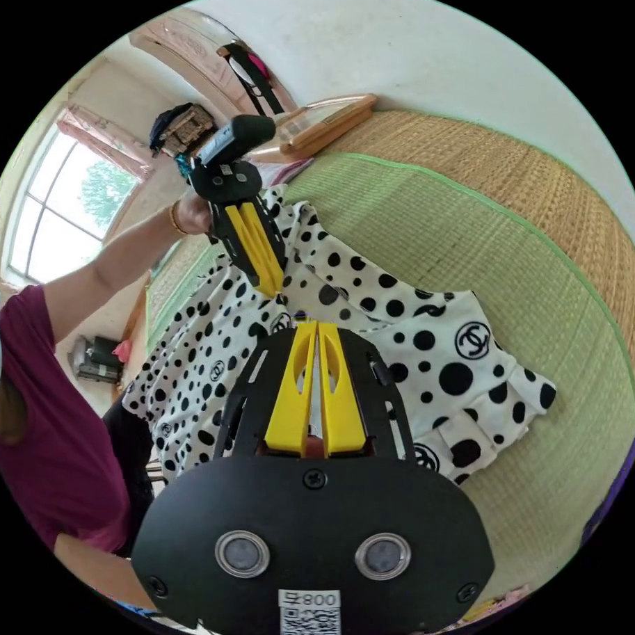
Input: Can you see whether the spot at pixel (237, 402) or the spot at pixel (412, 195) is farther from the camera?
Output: The spot at pixel (412, 195) is farther.
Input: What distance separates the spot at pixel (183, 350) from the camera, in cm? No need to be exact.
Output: The spot at pixel (183, 350) sits about 31 cm away.
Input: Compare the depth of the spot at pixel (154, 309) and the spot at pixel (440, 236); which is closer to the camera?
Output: The spot at pixel (440, 236), I think.
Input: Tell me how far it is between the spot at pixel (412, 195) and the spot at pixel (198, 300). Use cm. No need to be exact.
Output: Estimated: 40 cm.
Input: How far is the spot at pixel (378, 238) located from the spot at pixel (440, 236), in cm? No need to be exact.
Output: It comes to 7 cm.
